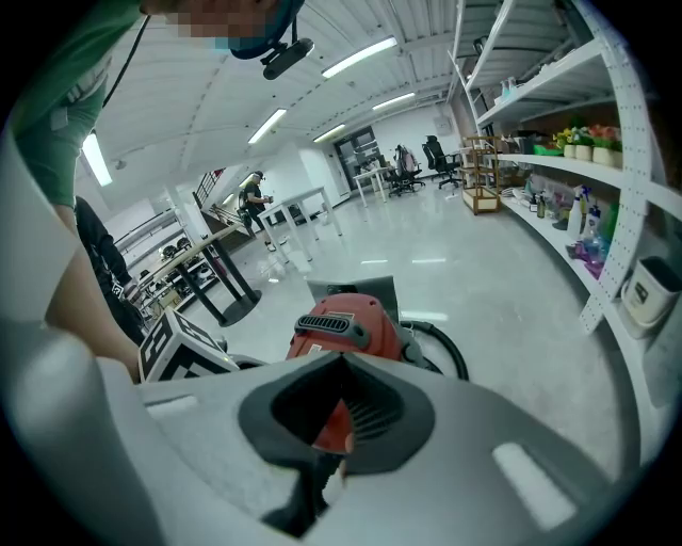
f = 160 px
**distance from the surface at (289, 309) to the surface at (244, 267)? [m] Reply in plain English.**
The surface at (289, 309) and the surface at (244, 267) sit about 2.56 m from each other.

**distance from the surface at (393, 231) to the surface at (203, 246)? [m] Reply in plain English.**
The surface at (393, 231) and the surface at (203, 246) sit about 1.81 m from each other.

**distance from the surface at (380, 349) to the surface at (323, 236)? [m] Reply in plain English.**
The surface at (380, 349) and the surface at (323, 236) sit about 2.58 m from each other.

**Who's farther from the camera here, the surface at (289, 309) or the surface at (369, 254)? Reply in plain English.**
Between the surface at (289, 309) and the surface at (369, 254), the more distant from the lens is the surface at (369, 254).

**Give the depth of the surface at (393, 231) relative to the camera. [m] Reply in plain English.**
The distance between the lens and the surface at (393, 231) is 1.73 m.

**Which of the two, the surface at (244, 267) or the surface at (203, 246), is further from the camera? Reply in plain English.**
Comparing how far the surface at (244, 267) and the surface at (203, 246) are from the camera, the farther is the surface at (244, 267).

